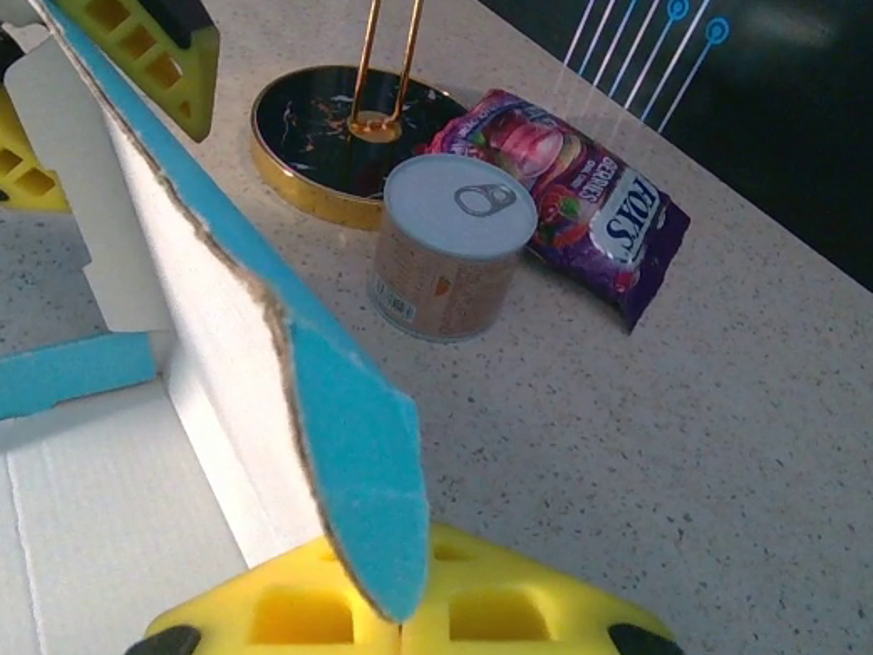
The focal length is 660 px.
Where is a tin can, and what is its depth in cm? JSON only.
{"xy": [451, 247], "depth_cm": 29.6}
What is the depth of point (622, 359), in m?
0.354
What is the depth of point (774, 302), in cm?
41.0
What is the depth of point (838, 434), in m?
0.345
